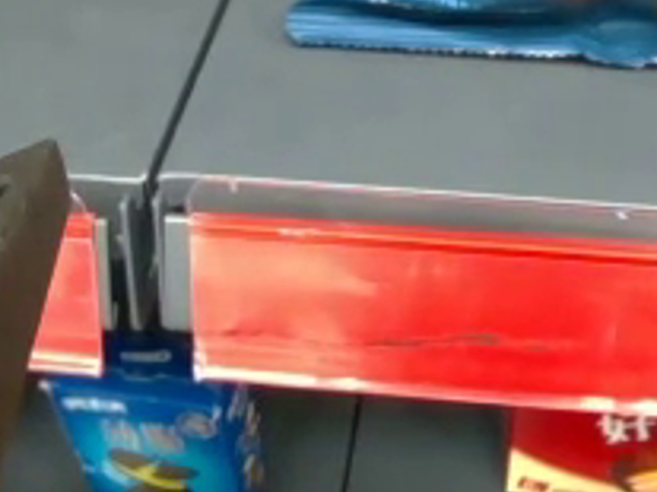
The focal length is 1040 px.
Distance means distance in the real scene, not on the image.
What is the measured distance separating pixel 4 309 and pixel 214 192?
15.6 cm

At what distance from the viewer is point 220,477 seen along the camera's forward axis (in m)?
0.61

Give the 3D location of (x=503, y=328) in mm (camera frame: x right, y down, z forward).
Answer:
(42, 20, 245)

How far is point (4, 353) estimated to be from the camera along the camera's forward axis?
0.10 meters

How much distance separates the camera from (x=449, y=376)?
0.825 feet

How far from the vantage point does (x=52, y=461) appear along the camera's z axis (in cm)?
68.1

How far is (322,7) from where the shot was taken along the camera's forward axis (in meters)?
0.30

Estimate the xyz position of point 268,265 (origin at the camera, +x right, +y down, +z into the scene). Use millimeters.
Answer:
(-14, 4, 250)

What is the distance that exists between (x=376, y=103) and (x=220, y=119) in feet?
0.14

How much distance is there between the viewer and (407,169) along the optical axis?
0.847ft

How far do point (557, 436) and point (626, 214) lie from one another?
0.41 metres

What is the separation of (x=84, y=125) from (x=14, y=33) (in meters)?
0.05

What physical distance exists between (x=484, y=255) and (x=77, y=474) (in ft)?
1.63

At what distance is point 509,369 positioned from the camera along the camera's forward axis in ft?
0.82

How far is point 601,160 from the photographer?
256mm

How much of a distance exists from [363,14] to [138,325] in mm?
108

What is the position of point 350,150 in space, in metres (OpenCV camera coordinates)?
(0.006, -0.024, 0.265)

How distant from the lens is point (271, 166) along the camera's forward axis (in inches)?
10.34
